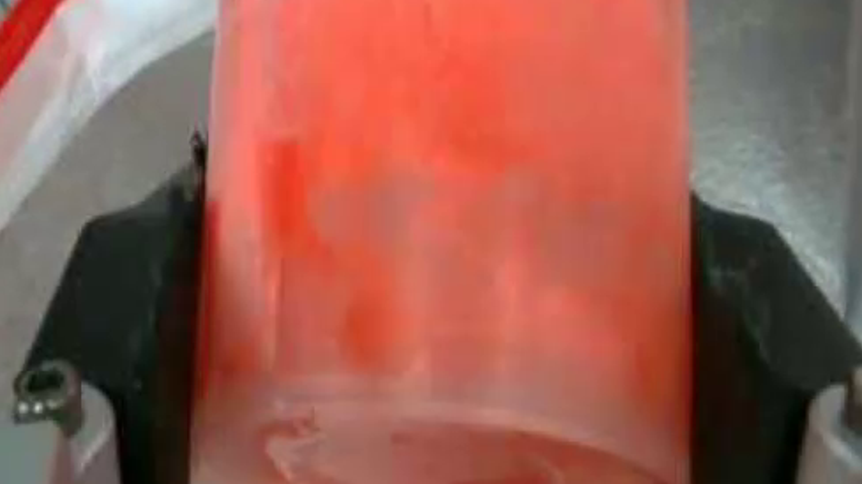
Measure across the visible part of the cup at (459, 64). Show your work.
True size ≈ 5.6 cm
Edge pixels: (216, 64), (684, 64)
Size in pixels = 684 - 216 = 468 px
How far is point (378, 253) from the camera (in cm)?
8.7
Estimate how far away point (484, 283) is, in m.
0.086
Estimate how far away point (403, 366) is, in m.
0.085
